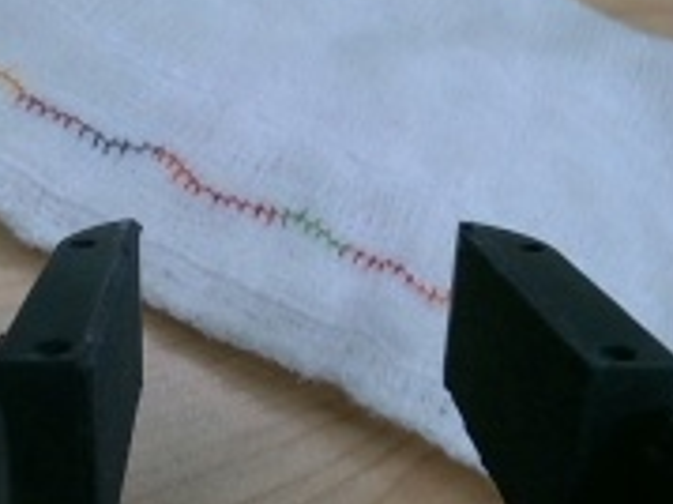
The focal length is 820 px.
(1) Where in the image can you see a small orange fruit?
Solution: no small orange fruit visible
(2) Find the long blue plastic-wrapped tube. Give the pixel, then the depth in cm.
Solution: not in frame
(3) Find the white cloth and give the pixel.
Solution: (400, 110)
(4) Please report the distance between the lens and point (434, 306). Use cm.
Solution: 15.8 cm
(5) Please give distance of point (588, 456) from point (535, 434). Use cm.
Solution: 0.7 cm
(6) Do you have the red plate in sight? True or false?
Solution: false
